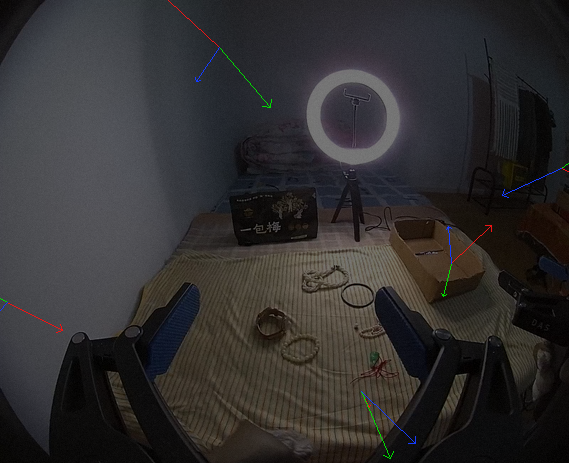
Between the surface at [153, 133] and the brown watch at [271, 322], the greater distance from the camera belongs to the surface at [153, 133].
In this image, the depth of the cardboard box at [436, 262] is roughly 18.7 in.
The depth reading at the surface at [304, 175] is 51.1 in.
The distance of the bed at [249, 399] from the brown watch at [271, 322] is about 6.2 in.
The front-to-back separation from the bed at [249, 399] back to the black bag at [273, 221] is 14.2 in.
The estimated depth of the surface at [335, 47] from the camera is 52.1 in.
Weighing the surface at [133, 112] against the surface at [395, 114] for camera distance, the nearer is the surface at [133, 112].
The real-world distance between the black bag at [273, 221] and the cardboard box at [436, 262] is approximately 18.3 in.
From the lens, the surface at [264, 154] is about 51.0 in away.
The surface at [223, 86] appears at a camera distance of 40.2 in.
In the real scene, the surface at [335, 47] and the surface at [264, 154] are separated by 45.2 in, point to point.
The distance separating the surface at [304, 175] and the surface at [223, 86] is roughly 28.2 in.
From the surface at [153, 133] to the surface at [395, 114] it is 26.4 in.
